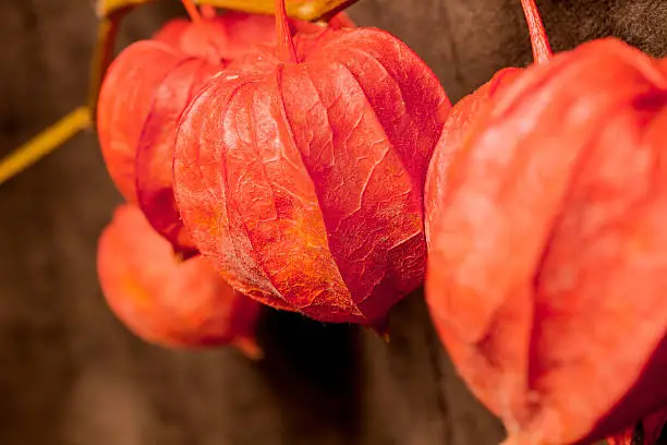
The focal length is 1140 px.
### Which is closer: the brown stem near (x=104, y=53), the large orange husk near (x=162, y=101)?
The large orange husk.

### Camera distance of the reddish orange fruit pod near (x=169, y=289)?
Around 23.1 cm.

